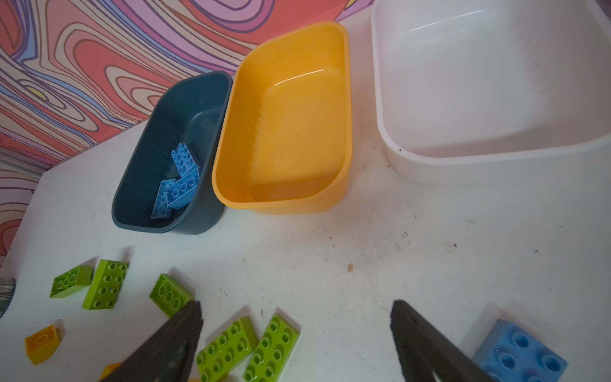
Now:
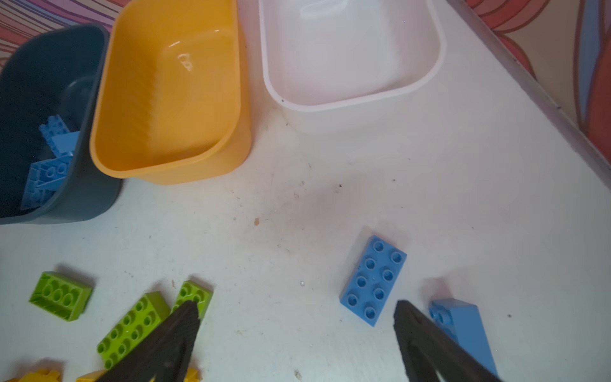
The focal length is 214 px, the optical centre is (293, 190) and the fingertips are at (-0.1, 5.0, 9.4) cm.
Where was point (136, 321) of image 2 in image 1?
[229, 343]
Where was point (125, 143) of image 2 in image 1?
[235, 173]
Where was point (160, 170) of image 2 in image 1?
[269, 206]
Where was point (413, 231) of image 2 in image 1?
[568, 328]
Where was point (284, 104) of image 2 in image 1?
[401, 153]
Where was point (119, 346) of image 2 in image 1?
[214, 363]
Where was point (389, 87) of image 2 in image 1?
[528, 136]
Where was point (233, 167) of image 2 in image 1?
[329, 206]
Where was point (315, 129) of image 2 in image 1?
[428, 177]
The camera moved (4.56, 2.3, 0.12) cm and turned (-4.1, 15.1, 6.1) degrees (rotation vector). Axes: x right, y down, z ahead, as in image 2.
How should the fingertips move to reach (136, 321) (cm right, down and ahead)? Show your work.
In image 1: (229, 343)
Lens distortion: small
Without the rotation = (229, 343) rotated by (4.1, -15.1, -6.1) degrees = (184, 345)
Disparity in x = 184 - 136 = 48 px
Pixels from centre = 184 - 293 = -109 px
Depth = (focal length × move right - pixels from centre × move ahead) / disparity = (214 × 4.56 - (-109) × 0.12) / 48 = (975.84 - (-13.08)) / 48 = 988.92 / 48 = 20.6 cm
Right of the camera ≈ -15.1 cm
Down from the camera ≈ 11.9 cm
From the fingertips = (right, down, depth) - fingertips = (-15.1, 11.9, 20.6) - (-0.1, 5.0, 9.4) = (-15.0, 6.9, 11.2) cm
If I closed now, would that point be between the fingertips? no
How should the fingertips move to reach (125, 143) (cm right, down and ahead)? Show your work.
In image 1: (235, 173)
Lens distortion: small
Without the rotation = (235, 173) rotated by (4.1, -15.1, -6.1) degrees = (165, 165)
Disparity in x = 165 - 125 = 40 px
Pixels from centre = 165 - 293 = -128 px
Depth = (focal length × move right - pixels from centre × move ahead) / disparity = (214 × 4.56 - (-128) × 0.12) / 40 = (975.84 - (-15.36)) / 40 = 991.2 / 40 = 24.8 cm
Right of the camera ≈ -19.4 cm
Down from the camera ≈ -5.1 cm
From the fingertips = (right, down, depth) - fingertips = (-19.4, -5.1, 24.8) - (-0.1, 5.0, 9.4) = (-19.3, -10.1, 15.4) cm
If I closed now, would that point be between the fingertips? no
